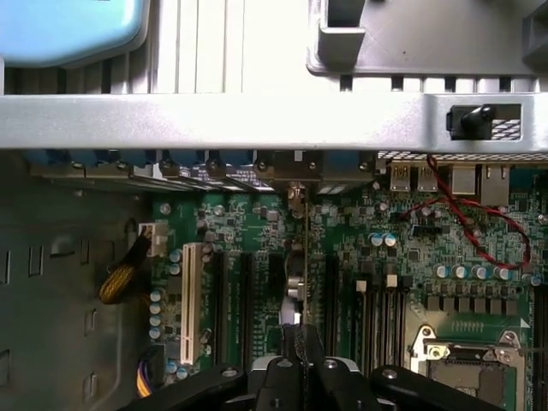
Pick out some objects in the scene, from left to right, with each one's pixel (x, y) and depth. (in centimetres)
- blue plastic container: [35, 33], 25.2 cm
- multicolored wire bundle: [143, 384], 22.1 cm
- gray plastic tray: [476, 38], 25.1 cm

